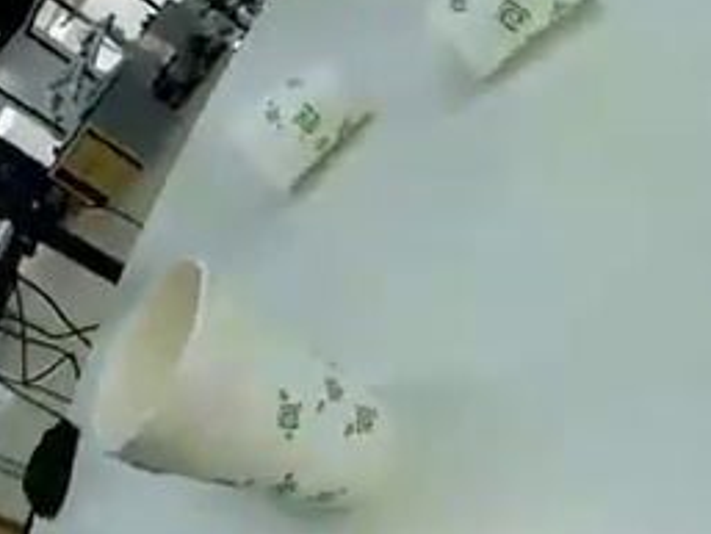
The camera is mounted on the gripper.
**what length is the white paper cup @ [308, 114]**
80 mm

